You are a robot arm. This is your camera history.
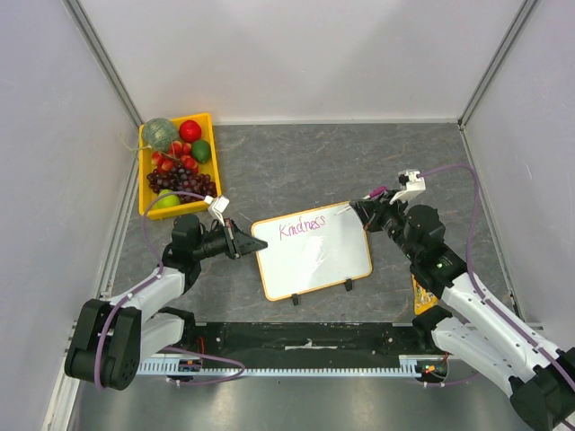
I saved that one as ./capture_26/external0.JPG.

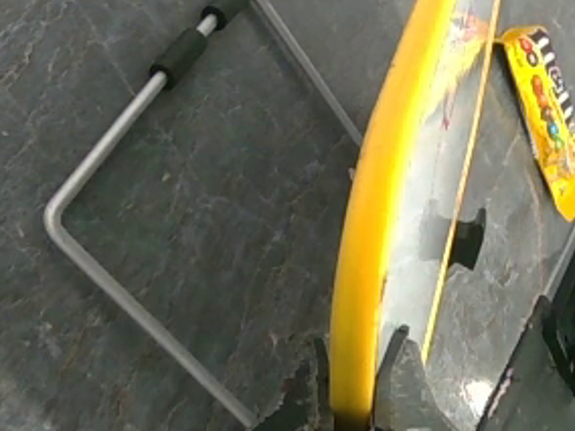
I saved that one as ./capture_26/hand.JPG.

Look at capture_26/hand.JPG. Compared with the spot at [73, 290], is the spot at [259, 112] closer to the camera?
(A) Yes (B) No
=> B
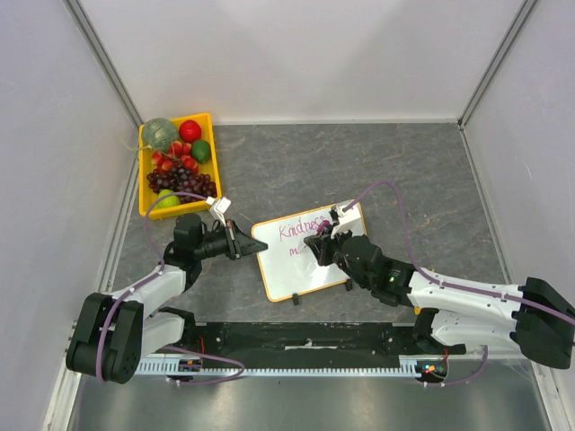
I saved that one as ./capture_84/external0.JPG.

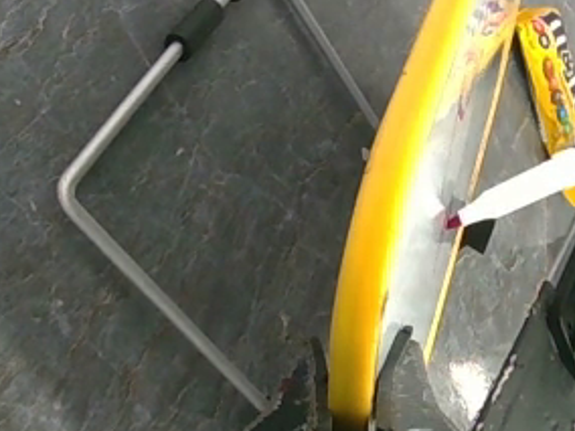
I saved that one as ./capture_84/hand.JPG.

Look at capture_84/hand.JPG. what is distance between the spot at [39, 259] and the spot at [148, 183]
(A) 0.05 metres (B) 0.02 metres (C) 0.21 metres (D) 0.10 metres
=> A
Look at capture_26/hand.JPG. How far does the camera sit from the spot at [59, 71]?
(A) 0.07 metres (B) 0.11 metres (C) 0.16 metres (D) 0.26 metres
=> D
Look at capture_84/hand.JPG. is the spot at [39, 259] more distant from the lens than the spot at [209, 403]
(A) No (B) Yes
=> A
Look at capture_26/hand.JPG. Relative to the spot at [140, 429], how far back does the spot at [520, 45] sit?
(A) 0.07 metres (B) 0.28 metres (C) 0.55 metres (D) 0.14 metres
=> B
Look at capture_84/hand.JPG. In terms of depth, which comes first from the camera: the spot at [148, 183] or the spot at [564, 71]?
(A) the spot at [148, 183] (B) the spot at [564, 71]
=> A
